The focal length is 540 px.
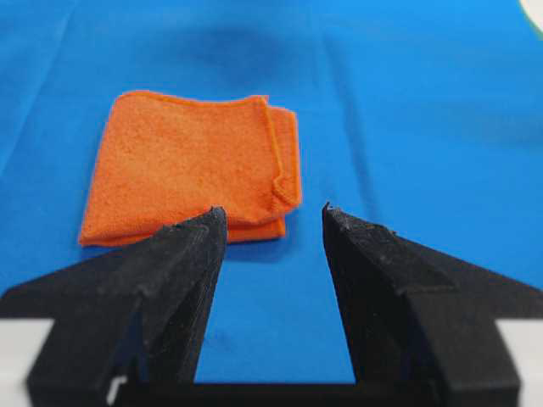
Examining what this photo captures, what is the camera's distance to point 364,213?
1.316 ft

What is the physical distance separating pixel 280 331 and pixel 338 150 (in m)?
0.176

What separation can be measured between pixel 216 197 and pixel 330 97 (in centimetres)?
17.2

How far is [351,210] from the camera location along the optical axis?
403 mm

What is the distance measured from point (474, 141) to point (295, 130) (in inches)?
6.15

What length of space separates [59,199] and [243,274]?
15.2 cm

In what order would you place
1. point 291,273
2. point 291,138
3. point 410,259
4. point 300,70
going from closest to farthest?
point 410,259 → point 291,273 → point 291,138 → point 300,70

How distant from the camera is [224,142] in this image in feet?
1.410

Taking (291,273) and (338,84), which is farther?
(338,84)

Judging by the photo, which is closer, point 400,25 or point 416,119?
point 416,119

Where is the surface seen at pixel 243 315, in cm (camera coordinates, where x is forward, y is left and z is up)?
(34.0, 1.1, -7.2)

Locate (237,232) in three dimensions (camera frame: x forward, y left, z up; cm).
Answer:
(37.4, 1.7, -2.3)

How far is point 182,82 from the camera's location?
0.506 meters

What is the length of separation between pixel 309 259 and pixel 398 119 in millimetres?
180

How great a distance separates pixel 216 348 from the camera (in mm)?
324

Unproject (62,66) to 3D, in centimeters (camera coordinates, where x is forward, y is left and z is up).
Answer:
(51.8, 19.2, 12.9)

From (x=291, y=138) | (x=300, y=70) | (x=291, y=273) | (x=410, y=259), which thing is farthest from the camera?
(x=300, y=70)

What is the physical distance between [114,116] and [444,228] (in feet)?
0.887

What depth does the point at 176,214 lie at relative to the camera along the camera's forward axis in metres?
0.374

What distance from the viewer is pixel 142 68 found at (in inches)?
20.51

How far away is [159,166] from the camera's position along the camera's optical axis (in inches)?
16.00

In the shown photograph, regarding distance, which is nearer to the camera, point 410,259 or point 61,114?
point 410,259

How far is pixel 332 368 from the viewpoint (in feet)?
1.042
